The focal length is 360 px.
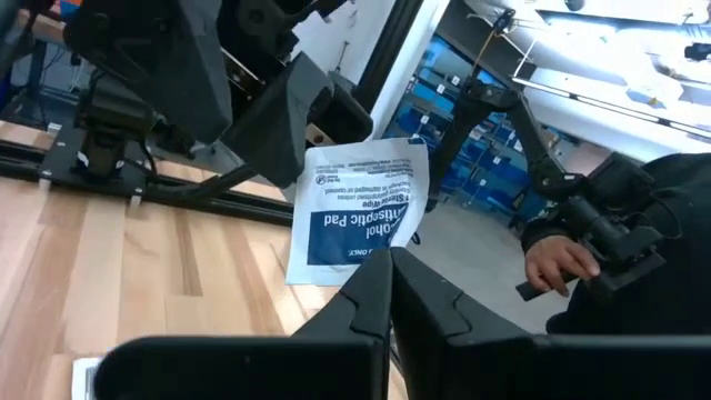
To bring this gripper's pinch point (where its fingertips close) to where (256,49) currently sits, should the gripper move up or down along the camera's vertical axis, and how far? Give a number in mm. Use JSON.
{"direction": "up", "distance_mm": 99}

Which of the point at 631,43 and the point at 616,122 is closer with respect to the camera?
the point at 631,43

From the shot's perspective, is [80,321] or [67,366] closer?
[67,366]

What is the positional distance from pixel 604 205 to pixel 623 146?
5191 mm

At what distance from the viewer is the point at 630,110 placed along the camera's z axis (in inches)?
175.72

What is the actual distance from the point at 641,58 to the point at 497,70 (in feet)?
5.383

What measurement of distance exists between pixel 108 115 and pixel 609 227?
69.5cm

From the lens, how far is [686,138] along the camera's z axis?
422.6 centimetres

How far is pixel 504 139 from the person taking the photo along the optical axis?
5102 millimetres

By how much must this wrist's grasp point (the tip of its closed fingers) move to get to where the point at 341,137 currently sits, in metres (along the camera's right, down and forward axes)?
(-0.020, -0.061, 0.120)

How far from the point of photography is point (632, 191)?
532 mm

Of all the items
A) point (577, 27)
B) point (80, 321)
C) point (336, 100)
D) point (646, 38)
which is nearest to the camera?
point (336, 100)

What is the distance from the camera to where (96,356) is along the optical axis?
1.019 feet

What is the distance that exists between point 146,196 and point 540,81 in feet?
18.662

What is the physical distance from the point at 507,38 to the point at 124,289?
5.615 m

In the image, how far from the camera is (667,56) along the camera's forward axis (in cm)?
372.9

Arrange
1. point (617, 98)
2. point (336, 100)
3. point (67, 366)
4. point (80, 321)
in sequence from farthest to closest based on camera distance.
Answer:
point (617, 98), point (80, 321), point (67, 366), point (336, 100)

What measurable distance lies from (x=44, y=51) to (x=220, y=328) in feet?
9.789

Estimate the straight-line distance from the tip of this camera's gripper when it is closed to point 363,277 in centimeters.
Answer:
2.8

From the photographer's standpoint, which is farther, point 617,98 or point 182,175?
point 617,98

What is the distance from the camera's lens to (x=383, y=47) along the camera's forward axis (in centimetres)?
62.3

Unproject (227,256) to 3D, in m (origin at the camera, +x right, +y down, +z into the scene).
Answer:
(-0.193, 0.078, 0.531)

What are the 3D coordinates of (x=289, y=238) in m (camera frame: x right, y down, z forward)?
(-0.127, 0.065, 0.672)

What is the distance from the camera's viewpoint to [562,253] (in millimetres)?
501

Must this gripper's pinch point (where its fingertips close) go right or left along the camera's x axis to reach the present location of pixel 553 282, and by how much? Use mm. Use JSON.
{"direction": "right", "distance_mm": 264}

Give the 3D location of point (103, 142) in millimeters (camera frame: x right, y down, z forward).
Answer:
(-360, -86, 506)

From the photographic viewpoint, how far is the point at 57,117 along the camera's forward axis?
7.090ft
